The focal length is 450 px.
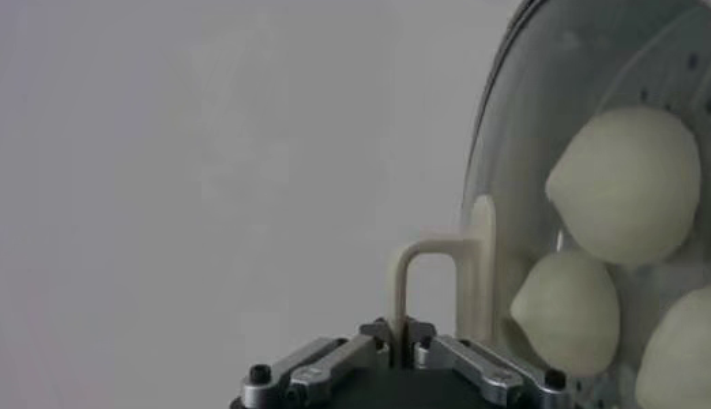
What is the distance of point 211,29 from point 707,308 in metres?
0.538

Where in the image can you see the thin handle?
(401, 276)

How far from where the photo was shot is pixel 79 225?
525 millimetres

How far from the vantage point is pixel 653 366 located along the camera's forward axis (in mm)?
138

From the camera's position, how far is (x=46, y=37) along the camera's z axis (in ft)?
1.716

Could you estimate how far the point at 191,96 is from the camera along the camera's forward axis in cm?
52.8

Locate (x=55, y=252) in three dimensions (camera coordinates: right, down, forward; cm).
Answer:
(-34.2, 5.5, 52.4)

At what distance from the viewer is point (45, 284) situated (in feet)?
1.716

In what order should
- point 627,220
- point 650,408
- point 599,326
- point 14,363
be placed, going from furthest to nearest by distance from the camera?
1. point 14,363
2. point 599,326
3. point 627,220
4. point 650,408

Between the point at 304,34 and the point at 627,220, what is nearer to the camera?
the point at 627,220

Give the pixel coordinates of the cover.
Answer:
(580, 57)

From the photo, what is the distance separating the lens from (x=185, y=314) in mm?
524

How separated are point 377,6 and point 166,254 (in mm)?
378

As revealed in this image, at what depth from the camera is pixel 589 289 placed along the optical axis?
248 mm

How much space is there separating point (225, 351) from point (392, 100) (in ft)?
1.147

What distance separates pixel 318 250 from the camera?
0.532m

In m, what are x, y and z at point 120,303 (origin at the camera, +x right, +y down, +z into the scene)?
(-0.270, 0.114, 0.524)

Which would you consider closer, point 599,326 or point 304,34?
point 599,326

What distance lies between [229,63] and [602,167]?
44.6 centimetres
